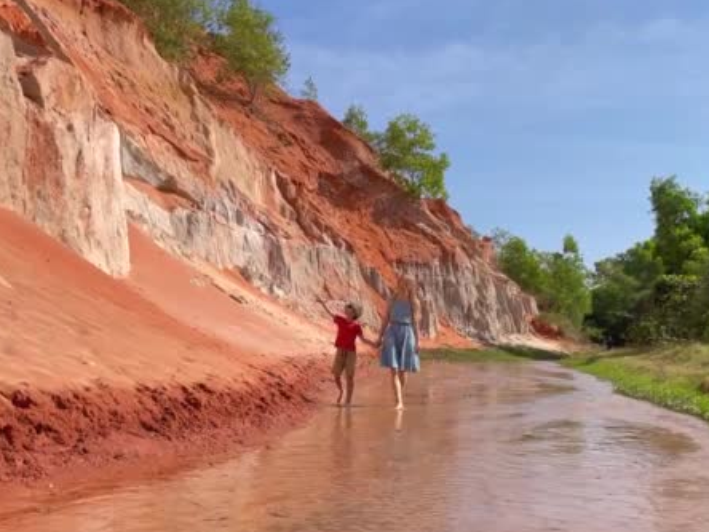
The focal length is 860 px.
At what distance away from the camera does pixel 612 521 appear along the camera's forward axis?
504 centimetres

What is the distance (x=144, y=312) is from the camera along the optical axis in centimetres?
1364

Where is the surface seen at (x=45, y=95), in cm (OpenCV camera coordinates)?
(-624, -345, 1720)

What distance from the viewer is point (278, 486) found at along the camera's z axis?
594cm

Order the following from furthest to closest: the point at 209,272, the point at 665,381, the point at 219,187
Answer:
the point at 219,187
the point at 209,272
the point at 665,381

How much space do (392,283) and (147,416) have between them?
4025 centimetres

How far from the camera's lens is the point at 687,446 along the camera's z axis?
859 cm

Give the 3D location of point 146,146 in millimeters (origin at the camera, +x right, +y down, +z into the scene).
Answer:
(-7047, -4049, 28867)

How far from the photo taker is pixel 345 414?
11.1 meters

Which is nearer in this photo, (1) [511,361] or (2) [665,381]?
(2) [665,381]

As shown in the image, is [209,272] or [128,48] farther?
[128,48]

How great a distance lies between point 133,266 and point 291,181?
75.6 ft

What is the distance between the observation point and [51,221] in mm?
16021

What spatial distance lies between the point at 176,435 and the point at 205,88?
4136 centimetres

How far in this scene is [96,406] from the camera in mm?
7411

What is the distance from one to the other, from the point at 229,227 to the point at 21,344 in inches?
908

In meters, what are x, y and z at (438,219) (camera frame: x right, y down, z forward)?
(5.78, -3.20, 59.21)

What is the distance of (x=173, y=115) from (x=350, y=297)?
12.5 meters

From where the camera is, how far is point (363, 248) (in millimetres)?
48168

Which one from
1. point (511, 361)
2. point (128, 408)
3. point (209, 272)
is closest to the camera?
point (128, 408)

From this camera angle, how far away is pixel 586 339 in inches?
3037

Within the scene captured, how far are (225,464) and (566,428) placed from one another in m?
4.65
